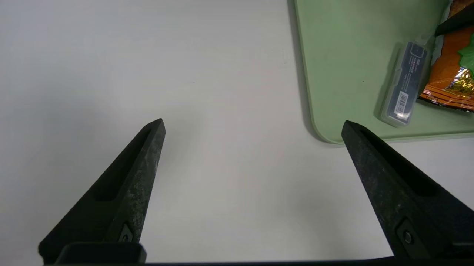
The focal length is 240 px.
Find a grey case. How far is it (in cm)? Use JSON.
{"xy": [405, 85], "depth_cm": 31.9}
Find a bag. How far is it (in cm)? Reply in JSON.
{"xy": [449, 78], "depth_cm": 30.4}
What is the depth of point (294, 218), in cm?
28.7
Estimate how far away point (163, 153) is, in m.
0.285
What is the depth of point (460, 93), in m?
0.310
